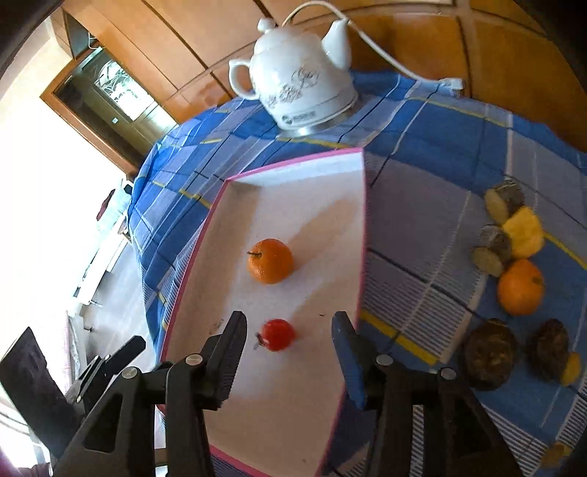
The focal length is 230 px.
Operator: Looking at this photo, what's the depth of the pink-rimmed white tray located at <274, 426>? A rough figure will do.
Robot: Roughly 15 centimetres
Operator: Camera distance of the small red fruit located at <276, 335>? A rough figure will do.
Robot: Roughly 16 centimetres
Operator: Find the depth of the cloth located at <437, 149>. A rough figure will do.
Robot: Roughly 19 centimetres
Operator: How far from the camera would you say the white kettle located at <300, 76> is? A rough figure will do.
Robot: Roughly 23 centimetres
